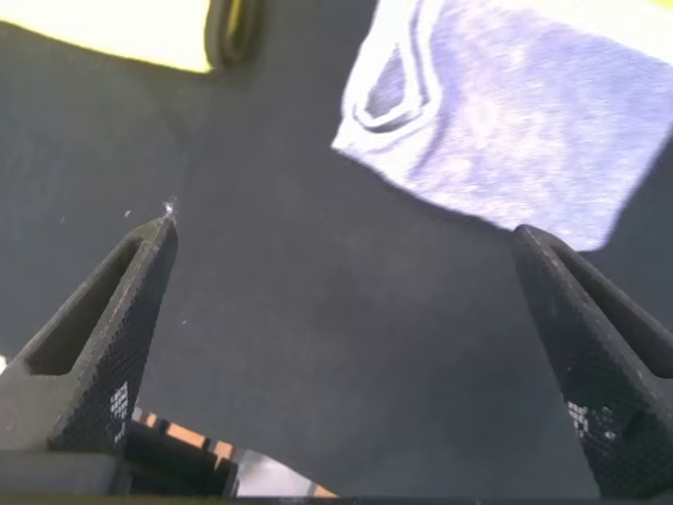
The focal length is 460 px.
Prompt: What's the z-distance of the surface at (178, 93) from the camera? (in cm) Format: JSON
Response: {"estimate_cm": 27.8}

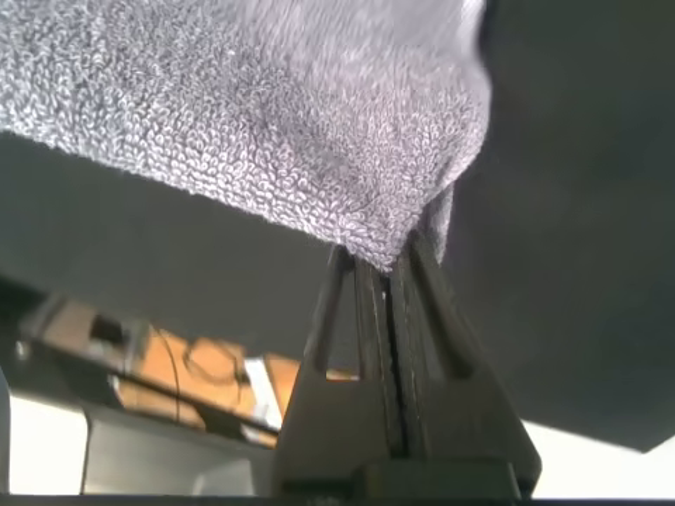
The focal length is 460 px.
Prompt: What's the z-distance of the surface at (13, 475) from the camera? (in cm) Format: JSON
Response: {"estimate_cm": 35.0}

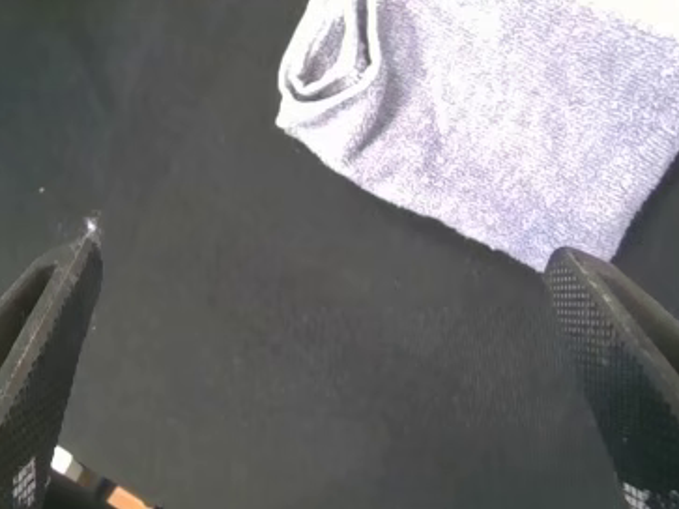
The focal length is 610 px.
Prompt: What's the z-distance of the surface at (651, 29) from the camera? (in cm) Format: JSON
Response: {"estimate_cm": 24.4}

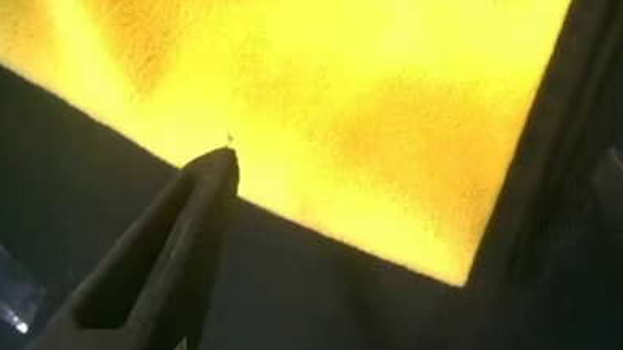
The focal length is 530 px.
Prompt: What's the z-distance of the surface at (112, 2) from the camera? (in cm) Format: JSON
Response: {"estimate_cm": 19.4}

